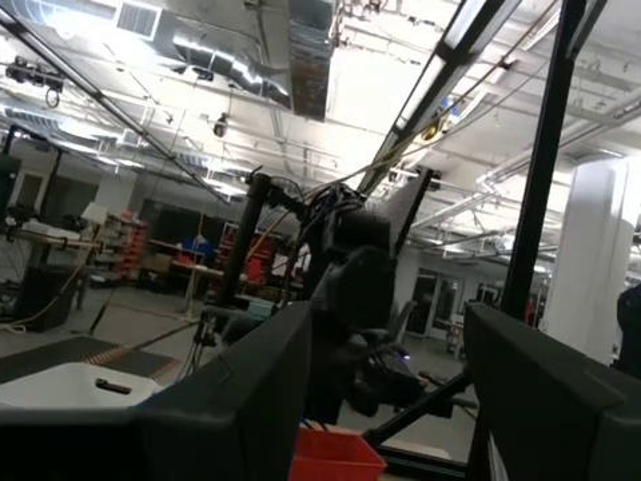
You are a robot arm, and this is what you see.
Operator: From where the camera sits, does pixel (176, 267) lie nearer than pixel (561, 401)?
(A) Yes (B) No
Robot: B
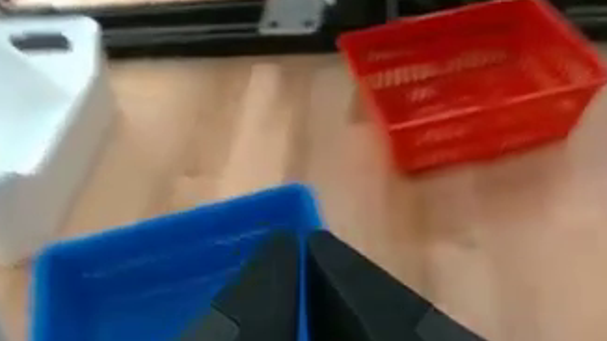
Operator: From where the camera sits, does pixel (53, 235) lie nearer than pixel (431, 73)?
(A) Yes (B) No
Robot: A
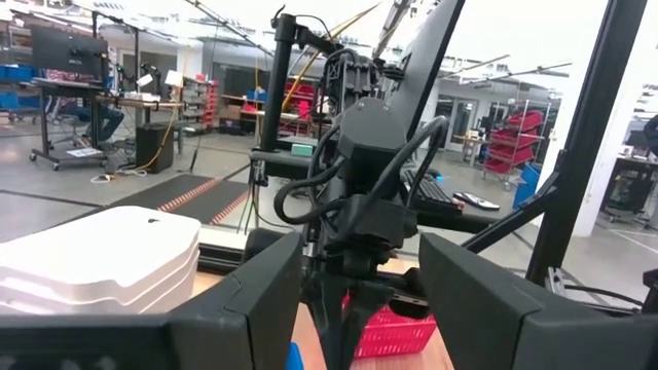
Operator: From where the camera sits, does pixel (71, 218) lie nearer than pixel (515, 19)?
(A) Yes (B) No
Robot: A
